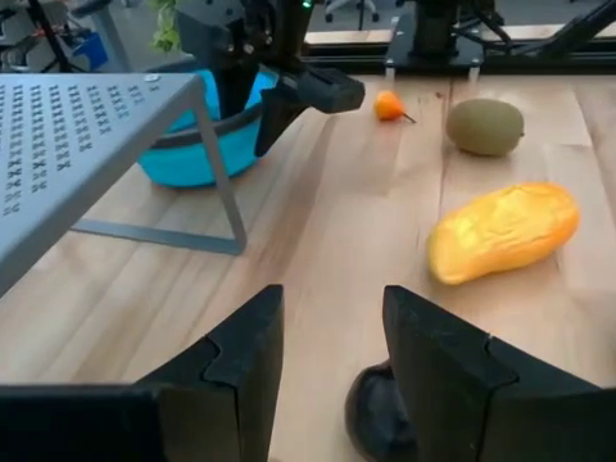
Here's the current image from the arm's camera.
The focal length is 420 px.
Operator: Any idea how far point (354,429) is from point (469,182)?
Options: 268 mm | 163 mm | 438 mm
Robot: 268 mm
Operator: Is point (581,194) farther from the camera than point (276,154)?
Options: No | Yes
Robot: No
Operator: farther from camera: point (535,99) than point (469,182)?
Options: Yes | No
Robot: Yes
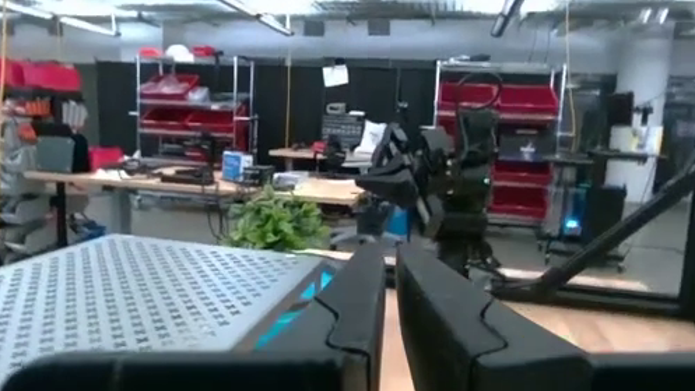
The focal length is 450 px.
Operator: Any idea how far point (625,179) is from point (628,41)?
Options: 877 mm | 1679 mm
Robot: 1679 mm
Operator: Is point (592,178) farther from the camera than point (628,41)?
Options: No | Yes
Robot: No
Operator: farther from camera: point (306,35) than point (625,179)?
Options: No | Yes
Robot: Yes
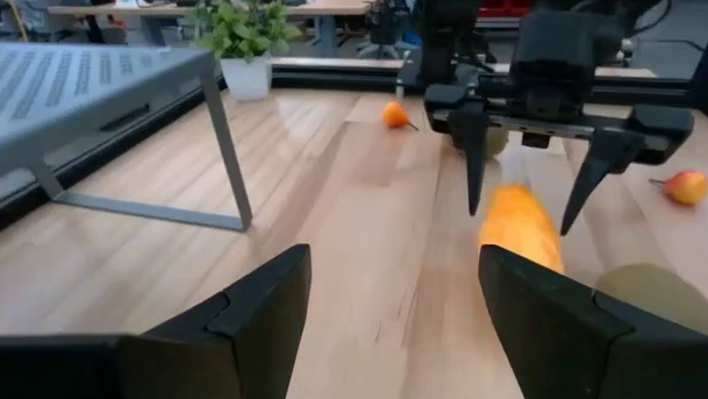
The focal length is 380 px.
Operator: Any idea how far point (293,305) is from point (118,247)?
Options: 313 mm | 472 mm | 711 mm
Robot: 313 mm
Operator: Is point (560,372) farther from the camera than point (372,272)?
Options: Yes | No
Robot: No
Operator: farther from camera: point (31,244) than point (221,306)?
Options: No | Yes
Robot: Yes
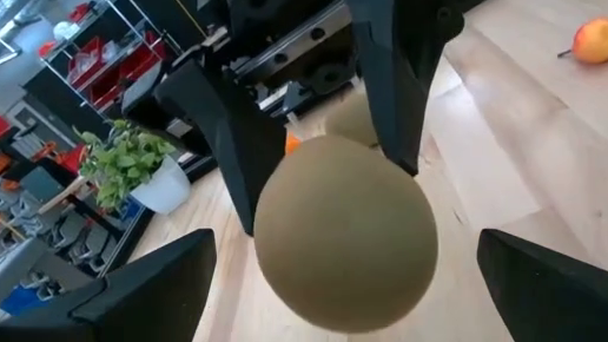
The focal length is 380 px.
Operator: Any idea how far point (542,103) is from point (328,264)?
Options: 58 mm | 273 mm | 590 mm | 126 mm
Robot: 273 mm
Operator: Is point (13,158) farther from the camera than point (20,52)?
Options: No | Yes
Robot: No
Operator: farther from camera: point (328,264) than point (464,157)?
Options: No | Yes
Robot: No
